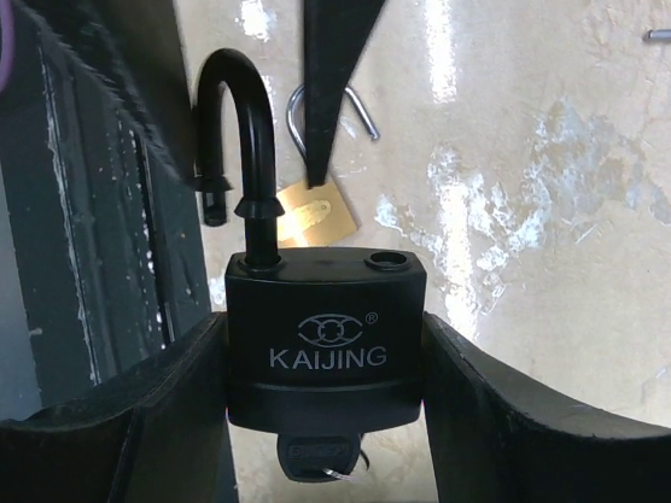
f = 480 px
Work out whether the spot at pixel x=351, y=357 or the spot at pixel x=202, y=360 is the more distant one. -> the spot at pixel x=351, y=357
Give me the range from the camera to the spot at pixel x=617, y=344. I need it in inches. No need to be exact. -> 13 in
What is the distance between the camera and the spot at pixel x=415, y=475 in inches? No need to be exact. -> 14 in
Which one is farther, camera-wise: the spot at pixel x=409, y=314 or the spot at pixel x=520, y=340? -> the spot at pixel x=520, y=340
